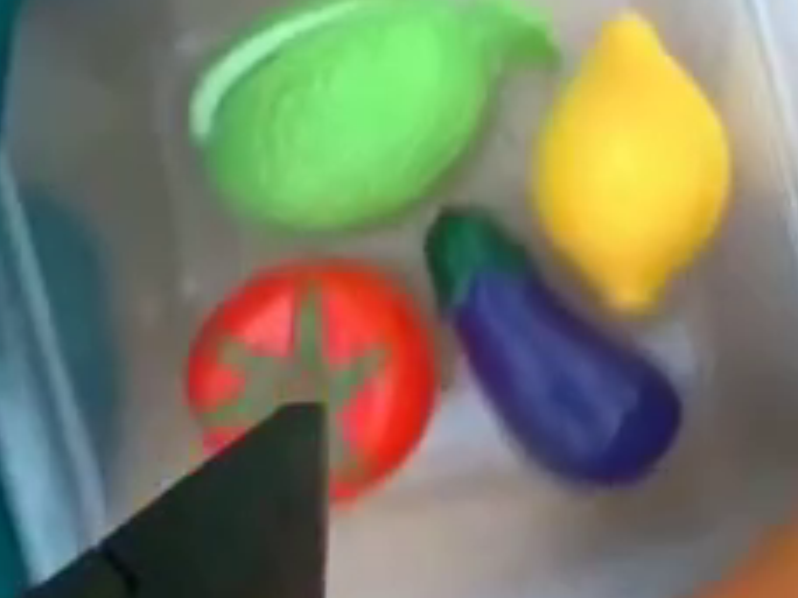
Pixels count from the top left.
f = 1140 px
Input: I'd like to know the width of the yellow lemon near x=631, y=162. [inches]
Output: 2 inches.
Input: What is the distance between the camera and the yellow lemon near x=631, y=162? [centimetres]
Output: 23 centimetres.
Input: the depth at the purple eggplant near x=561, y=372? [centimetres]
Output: 25 centimetres.
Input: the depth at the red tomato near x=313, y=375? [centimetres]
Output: 24 centimetres.
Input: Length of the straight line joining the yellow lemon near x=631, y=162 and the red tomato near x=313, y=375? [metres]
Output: 0.08 metres.
